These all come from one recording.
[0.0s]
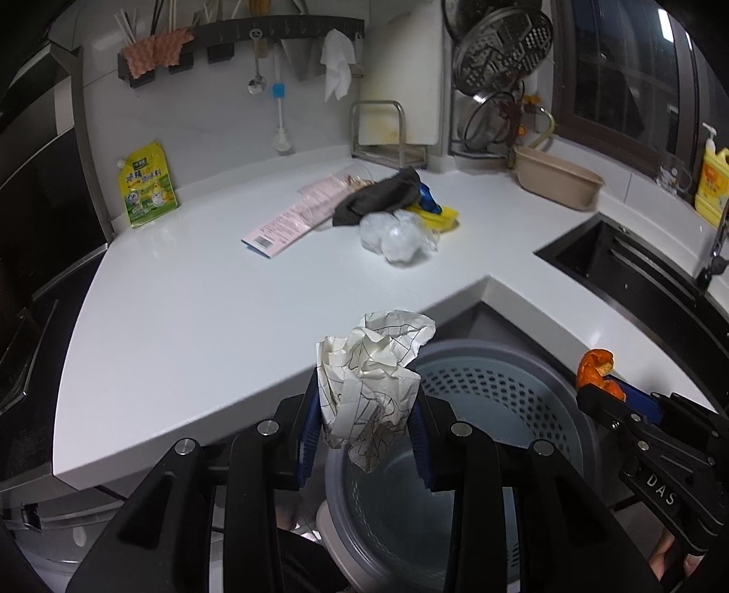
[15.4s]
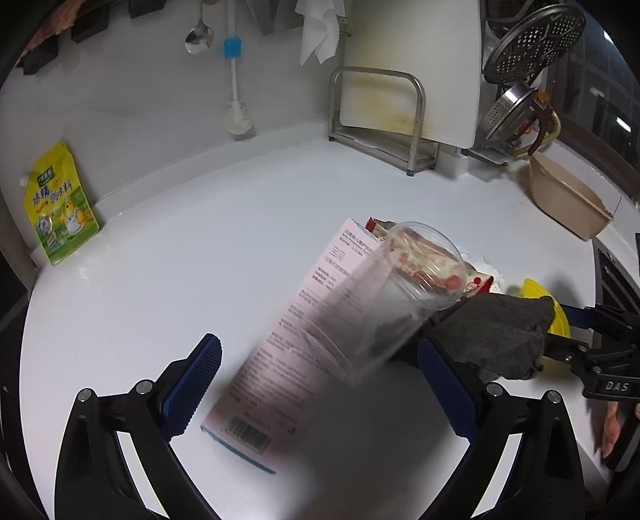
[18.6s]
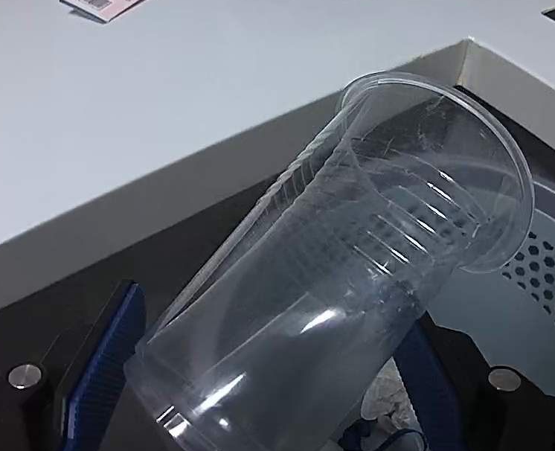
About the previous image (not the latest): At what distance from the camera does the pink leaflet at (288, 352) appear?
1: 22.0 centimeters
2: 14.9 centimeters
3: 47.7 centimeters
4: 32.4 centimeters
2: 14.9 centimeters

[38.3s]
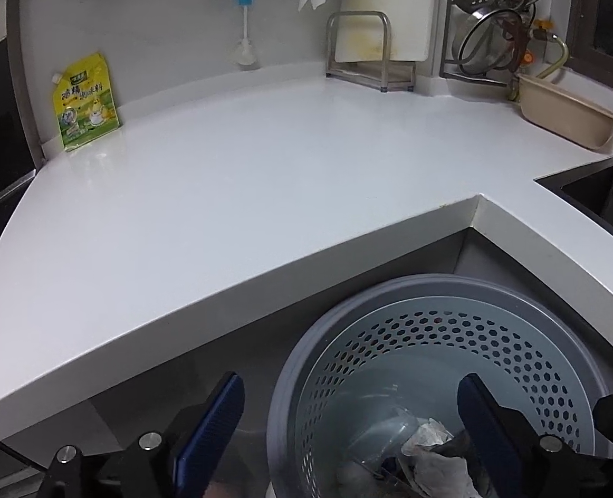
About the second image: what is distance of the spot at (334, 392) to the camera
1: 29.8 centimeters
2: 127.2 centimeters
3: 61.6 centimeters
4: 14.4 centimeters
4: 14.4 centimeters

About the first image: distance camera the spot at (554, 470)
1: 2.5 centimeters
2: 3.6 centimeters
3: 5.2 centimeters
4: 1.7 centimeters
3: 5.2 centimeters

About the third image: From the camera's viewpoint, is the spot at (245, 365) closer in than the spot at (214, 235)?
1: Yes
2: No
1: Yes

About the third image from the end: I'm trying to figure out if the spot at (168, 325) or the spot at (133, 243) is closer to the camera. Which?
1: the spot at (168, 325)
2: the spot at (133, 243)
1: the spot at (168, 325)

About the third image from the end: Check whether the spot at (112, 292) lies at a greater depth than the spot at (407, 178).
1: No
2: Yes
1: No

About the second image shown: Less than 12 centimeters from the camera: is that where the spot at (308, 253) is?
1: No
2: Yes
1: No

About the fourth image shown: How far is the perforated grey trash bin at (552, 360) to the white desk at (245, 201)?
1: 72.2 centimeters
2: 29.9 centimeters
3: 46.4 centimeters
2: 29.9 centimeters

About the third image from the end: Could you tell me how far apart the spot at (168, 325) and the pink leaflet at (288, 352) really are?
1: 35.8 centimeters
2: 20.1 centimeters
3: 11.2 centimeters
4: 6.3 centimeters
3: 11.2 centimeters

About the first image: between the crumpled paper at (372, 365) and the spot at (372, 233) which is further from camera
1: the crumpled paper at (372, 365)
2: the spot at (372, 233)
2: the spot at (372, 233)

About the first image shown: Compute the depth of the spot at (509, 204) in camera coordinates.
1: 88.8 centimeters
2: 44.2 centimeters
2: 44.2 centimeters

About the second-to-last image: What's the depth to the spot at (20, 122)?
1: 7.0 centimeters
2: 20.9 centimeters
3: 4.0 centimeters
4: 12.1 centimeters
2: 20.9 centimeters

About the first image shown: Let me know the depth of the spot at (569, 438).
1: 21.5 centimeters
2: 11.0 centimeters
1: 21.5 centimeters

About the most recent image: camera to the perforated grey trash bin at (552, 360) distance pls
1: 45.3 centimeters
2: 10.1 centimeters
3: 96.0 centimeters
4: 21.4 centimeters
4: 21.4 centimeters

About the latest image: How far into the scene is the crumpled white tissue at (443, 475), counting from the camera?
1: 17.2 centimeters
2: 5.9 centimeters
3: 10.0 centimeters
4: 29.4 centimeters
4: 29.4 centimeters

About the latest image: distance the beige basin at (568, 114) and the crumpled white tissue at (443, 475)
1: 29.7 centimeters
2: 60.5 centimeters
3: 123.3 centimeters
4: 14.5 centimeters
2: 60.5 centimeters

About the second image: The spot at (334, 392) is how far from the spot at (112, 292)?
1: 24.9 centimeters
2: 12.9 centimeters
1: 24.9 centimeters

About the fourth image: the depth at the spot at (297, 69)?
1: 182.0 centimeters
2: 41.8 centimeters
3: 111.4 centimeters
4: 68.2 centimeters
4: 68.2 centimeters

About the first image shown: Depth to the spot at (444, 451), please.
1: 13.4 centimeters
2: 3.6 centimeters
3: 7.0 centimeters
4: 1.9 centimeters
3: 7.0 centimeters

